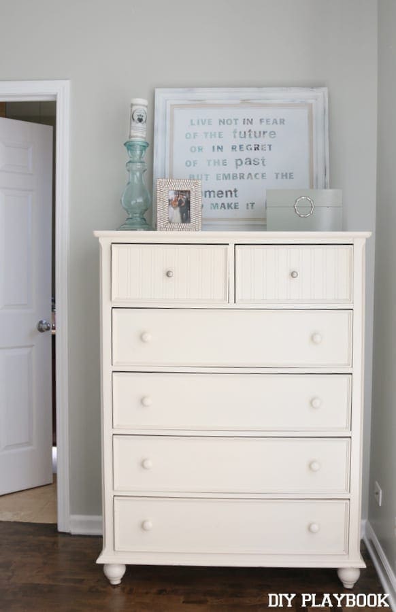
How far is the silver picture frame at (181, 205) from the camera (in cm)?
232.2
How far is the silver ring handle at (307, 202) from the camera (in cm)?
229.7
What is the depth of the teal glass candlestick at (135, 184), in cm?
244.3
